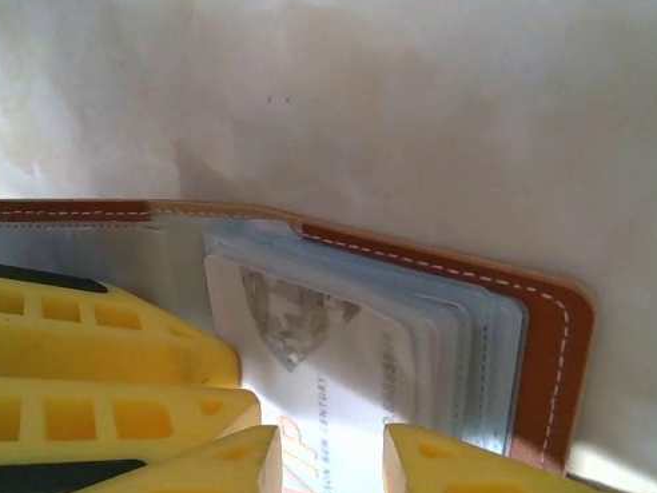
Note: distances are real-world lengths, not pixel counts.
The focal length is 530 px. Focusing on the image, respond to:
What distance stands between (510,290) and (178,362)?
7.3cm

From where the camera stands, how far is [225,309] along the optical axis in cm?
12.1

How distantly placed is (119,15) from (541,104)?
0.100 meters

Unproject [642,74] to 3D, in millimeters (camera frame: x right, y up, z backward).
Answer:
(42, 23, -69)

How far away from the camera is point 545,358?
8.7 centimetres

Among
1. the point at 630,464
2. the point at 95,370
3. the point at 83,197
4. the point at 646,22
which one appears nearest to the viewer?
the point at 646,22

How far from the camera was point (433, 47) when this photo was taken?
8.5 cm

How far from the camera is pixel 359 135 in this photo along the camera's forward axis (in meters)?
0.098

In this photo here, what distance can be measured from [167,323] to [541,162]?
8.7 cm

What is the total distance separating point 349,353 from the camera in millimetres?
99

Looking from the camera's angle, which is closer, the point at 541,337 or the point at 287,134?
the point at 541,337

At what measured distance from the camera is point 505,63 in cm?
7.9

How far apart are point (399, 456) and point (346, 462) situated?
0.039 meters

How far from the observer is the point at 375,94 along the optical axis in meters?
0.093

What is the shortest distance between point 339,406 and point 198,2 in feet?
0.291

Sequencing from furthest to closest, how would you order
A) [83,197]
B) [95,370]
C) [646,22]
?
[83,197] > [95,370] > [646,22]

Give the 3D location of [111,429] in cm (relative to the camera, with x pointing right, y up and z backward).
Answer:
(-3.6, -3.0, -8.6)

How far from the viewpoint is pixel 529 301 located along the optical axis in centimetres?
8.6

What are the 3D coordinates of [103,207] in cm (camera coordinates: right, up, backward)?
(-5.4, 0.9, -12.5)

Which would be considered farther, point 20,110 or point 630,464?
point 20,110

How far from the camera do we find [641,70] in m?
0.069

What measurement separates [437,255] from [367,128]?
26 mm

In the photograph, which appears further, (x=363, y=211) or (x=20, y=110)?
(x=20, y=110)
